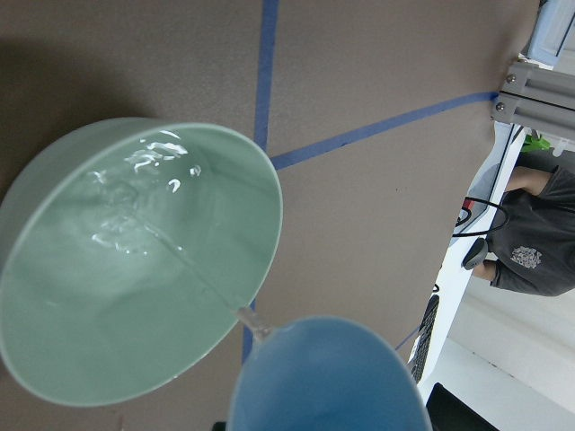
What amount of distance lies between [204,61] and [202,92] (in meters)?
0.01

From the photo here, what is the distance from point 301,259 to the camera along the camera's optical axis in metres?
0.32

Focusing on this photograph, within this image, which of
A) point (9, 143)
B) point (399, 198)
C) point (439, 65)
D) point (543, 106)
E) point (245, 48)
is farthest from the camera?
point (543, 106)

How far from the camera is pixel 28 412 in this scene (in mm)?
186

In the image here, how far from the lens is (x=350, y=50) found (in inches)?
11.09

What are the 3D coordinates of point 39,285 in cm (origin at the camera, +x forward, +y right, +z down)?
(17.0, -10.2, 3.0)

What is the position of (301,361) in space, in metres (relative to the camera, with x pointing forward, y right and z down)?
(0.148, 0.005, 0.053)

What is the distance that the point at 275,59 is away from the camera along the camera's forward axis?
0.23 metres

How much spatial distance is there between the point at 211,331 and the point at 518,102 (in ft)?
1.61

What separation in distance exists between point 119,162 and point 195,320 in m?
0.09

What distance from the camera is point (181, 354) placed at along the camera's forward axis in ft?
0.67

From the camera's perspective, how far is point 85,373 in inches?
6.75

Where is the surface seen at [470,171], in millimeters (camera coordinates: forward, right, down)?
(575, 254, -58)

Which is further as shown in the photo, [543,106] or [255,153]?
[543,106]

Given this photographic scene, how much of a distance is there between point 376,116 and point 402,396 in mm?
241

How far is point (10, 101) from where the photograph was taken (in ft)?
0.47

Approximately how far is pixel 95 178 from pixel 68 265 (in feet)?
0.13

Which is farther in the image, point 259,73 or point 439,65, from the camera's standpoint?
point 439,65

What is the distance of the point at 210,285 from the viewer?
0.22 metres

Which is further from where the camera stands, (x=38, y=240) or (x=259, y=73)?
(x=259, y=73)

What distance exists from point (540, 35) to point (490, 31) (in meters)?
0.18

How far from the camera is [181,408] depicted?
271mm

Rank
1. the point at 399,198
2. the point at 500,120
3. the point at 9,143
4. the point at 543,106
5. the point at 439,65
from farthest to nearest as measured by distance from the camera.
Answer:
the point at 500,120
the point at 543,106
the point at 399,198
the point at 439,65
the point at 9,143
